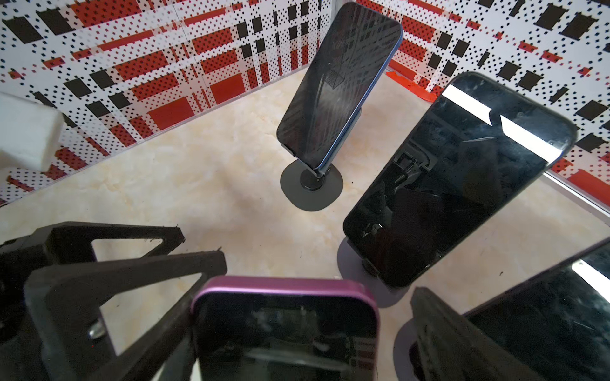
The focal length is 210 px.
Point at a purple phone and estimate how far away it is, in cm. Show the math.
Pixel: (285, 329)
Edges: (193, 328), (378, 328)
Apparent span = 378 - 193 = 185 px
Real span ≈ 6.9 cm
Depth = focal length · real span / apparent span = 210 · 6.9 / 185 = 7.8 cm
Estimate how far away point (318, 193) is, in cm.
29.0
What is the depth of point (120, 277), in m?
0.094
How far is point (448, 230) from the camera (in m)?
0.149
